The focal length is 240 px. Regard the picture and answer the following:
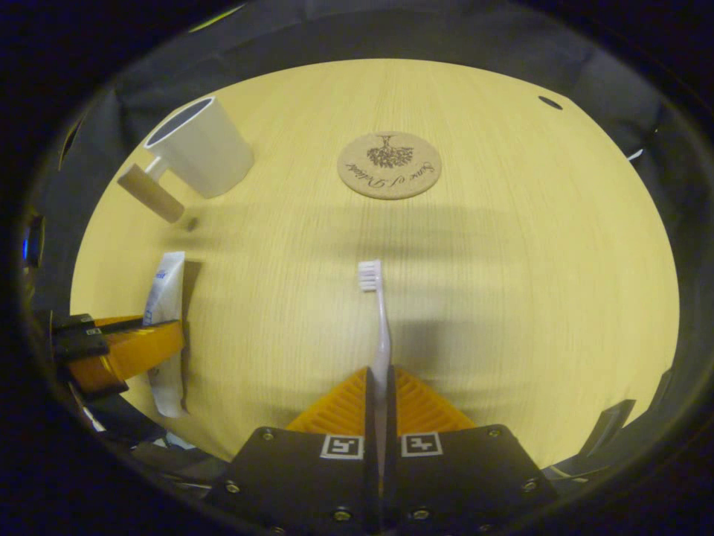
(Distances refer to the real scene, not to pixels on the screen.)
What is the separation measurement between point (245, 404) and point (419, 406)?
0.400 feet

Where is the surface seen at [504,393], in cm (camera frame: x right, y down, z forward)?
(9.3, 9.2, 11.3)

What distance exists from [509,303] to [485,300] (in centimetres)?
1.8

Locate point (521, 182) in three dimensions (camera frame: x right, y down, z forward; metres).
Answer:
(0.140, -0.086, 0.159)

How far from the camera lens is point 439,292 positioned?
0.14 m

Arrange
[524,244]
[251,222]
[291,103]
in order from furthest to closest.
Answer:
1. [291,103]
2. [251,222]
3. [524,244]

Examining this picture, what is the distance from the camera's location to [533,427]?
3.83 inches

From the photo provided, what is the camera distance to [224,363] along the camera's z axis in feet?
0.47

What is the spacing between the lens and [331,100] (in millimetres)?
231

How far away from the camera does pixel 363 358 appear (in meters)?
0.13

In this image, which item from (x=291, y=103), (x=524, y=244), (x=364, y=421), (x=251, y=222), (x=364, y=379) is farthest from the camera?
(x=291, y=103)

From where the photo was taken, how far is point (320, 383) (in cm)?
13.2

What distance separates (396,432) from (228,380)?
0.13m

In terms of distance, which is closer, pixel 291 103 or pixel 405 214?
pixel 405 214

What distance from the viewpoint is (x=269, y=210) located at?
0.18 metres

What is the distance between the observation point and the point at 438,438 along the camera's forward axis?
0.200ft

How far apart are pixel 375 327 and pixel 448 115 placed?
25.4 centimetres

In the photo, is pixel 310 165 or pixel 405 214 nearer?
pixel 405 214

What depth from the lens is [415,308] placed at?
139 millimetres

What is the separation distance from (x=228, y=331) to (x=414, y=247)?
0.480 ft

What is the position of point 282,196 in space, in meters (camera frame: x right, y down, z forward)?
(-0.060, -0.065, 0.179)

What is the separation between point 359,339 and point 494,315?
8.7 centimetres
